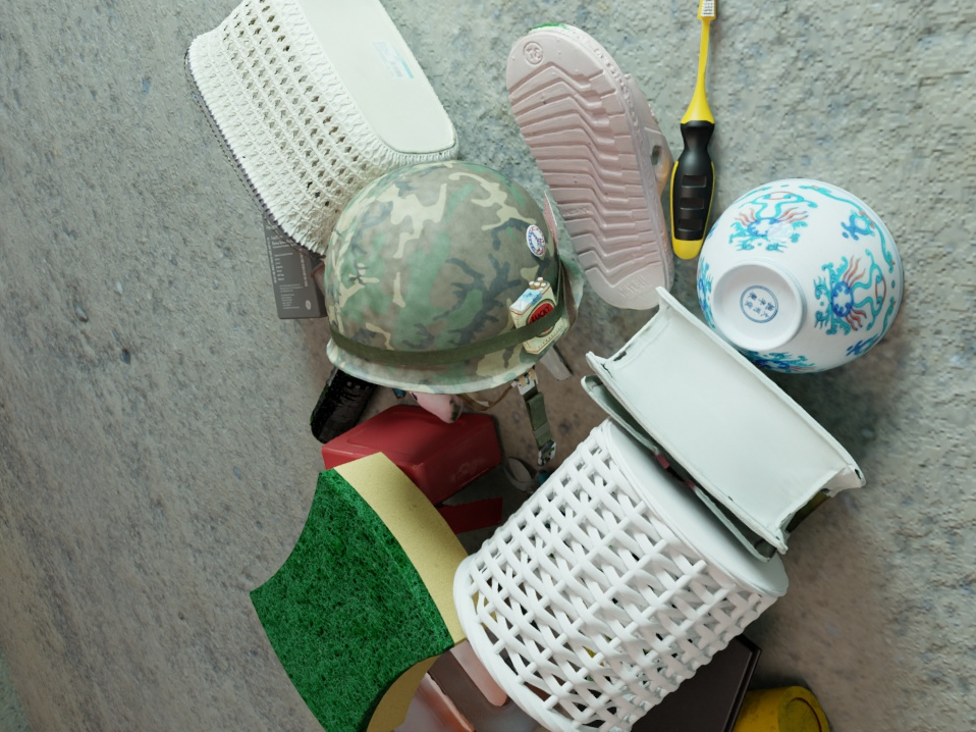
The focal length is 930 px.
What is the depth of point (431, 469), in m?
0.909
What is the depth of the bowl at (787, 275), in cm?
66.0
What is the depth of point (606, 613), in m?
0.877
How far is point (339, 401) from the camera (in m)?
1.038
